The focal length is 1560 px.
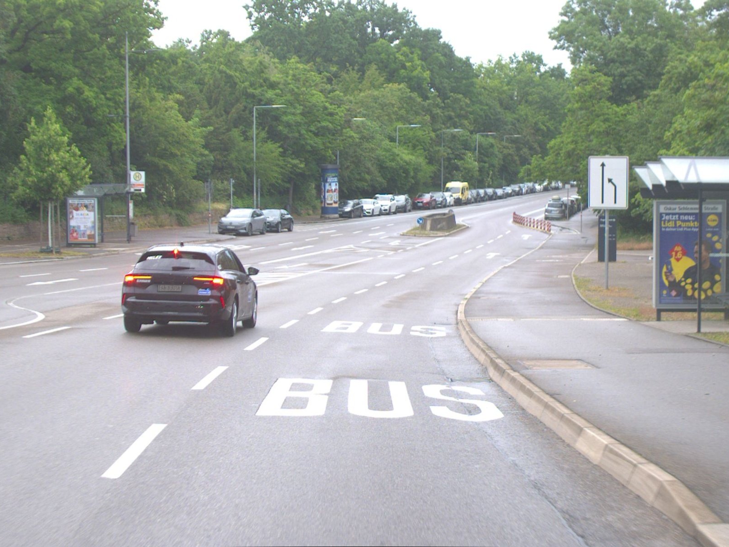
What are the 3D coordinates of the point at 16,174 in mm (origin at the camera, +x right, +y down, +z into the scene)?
(-16653, -4705, 74446)

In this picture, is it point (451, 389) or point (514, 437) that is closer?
point (514, 437)

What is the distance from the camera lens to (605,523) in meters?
8.54

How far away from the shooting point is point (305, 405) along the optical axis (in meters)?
14.6

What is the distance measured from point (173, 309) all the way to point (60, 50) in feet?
185

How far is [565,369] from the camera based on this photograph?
56.6 feet

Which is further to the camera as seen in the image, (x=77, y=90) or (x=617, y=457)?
(x=77, y=90)

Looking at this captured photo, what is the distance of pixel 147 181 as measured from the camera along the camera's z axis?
77.1m

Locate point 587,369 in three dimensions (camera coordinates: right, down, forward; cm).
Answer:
(245, 106, 1725)

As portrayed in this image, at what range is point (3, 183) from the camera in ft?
233

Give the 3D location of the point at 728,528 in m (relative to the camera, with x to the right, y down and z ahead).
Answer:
(1.85, 1.28, 7.95)

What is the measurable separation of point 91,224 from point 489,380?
176 feet

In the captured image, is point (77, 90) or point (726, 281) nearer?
point (726, 281)

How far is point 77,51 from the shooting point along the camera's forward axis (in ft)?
254

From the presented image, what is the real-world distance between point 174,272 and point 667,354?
25.6 feet

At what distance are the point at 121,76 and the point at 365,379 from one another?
206 ft

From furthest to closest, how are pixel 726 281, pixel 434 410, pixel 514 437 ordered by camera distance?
1. pixel 726 281
2. pixel 434 410
3. pixel 514 437

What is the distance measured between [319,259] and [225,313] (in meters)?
42.6

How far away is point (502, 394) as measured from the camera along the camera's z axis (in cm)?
1638

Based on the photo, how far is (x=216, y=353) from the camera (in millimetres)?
20374

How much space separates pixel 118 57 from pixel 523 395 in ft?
210

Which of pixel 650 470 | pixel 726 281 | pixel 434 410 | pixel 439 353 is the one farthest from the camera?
pixel 726 281

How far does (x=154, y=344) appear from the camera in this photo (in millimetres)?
21530
